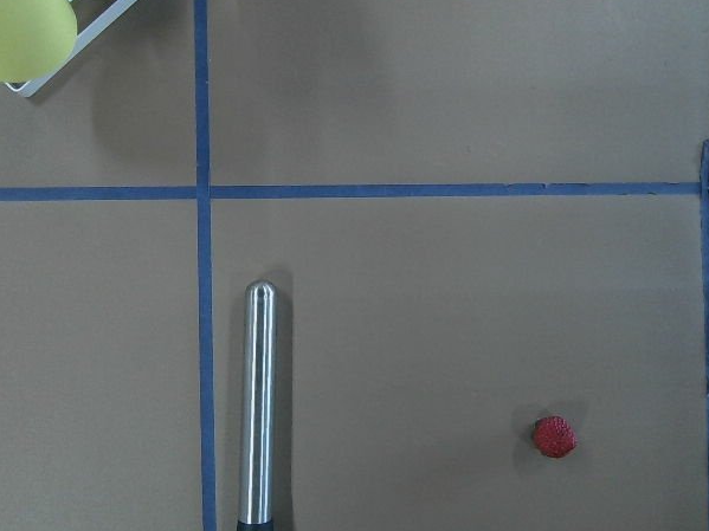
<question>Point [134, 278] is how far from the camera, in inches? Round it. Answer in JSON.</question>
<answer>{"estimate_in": 16}</answer>
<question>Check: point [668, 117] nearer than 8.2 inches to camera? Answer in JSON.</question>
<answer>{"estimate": false}</answer>
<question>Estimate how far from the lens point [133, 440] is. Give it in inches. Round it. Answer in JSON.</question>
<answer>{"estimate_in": 16}</answer>
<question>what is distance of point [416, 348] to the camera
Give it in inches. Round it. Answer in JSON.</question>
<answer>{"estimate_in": 17}</answer>
